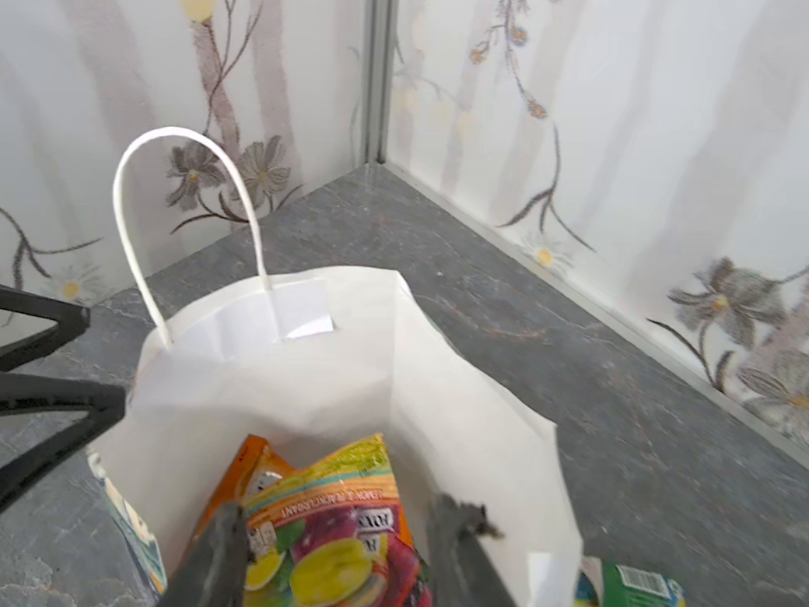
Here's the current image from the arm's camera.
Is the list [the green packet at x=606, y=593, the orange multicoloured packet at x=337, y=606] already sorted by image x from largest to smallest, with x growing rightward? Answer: yes
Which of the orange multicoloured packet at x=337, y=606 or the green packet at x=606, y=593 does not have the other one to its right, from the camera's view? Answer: the green packet
